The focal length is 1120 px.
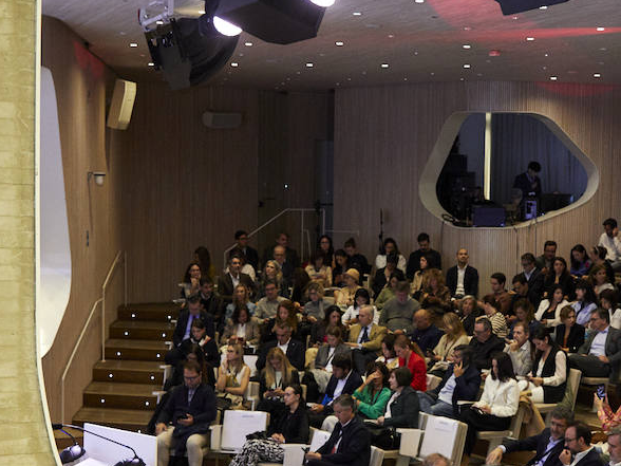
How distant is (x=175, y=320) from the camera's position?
14.2m

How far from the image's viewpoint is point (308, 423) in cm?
910

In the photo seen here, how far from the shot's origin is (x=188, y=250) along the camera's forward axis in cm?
1646

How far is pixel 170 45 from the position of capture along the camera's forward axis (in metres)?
9.04

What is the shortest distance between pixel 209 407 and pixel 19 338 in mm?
6399

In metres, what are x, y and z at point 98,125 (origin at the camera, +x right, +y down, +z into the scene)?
(-2.31, -1.18, 12.84)

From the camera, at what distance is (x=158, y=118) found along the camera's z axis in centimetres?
1638

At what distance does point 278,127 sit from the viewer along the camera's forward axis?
17.6 metres

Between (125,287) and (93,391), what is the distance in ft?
11.9

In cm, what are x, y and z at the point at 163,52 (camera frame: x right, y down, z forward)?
(-115, -142, 917)

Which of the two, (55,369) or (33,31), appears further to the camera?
(55,369)

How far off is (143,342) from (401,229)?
13.5 feet

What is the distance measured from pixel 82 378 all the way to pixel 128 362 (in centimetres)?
122

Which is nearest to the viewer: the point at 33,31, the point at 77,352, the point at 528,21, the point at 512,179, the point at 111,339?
the point at 33,31

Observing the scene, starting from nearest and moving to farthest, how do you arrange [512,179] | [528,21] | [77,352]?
[528,21] → [77,352] → [512,179]

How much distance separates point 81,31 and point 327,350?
3.79 m

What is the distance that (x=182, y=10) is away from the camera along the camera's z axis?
854 centimetres

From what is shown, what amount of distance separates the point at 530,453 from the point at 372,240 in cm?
802

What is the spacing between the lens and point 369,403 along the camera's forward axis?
8.95 meters

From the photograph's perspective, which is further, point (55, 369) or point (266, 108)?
point (266, 108)

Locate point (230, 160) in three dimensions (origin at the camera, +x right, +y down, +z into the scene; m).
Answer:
(-1.16, -1.07, 16.96)

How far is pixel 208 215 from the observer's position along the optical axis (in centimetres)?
1672

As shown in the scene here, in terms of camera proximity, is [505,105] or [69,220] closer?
[69,220]
